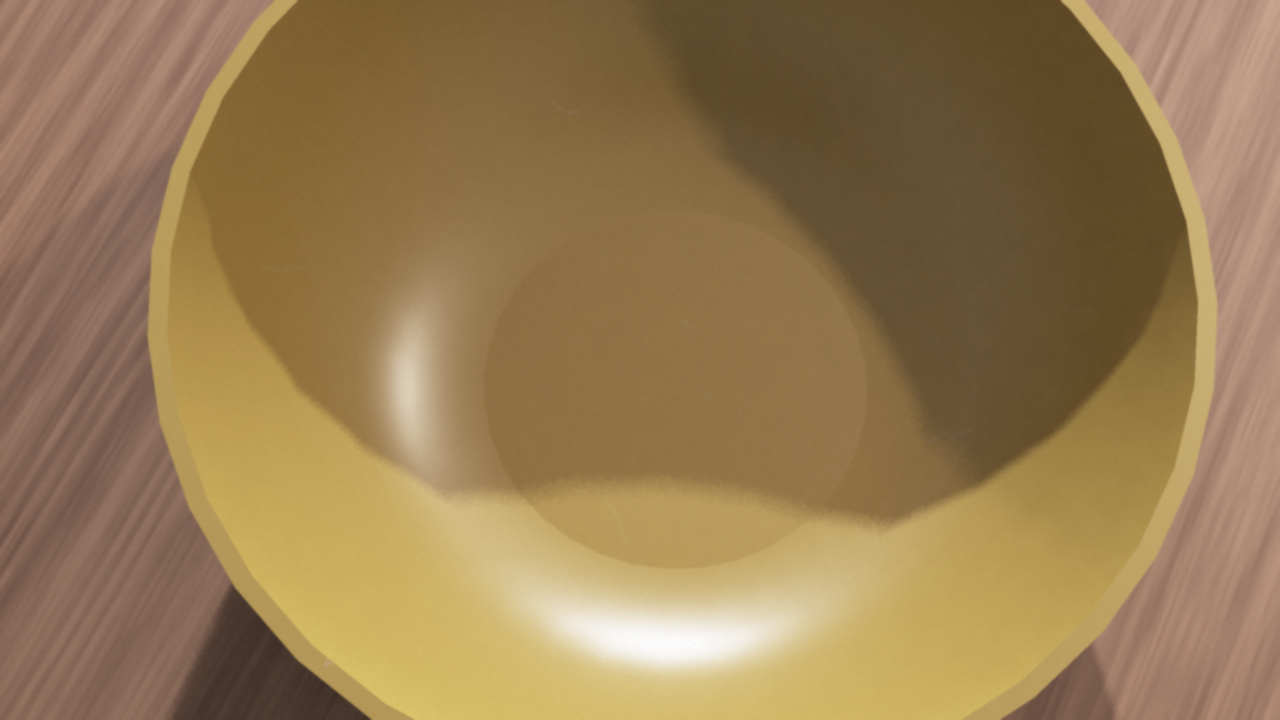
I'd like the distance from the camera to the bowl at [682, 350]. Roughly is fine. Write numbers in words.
Fifteen inches
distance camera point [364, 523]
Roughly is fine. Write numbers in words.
Fourteen inches
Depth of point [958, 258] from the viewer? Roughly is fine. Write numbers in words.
Fifteen inches
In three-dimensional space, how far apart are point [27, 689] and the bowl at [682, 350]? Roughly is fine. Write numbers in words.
Five inches
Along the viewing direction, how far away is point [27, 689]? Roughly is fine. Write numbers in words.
Fourteen inches
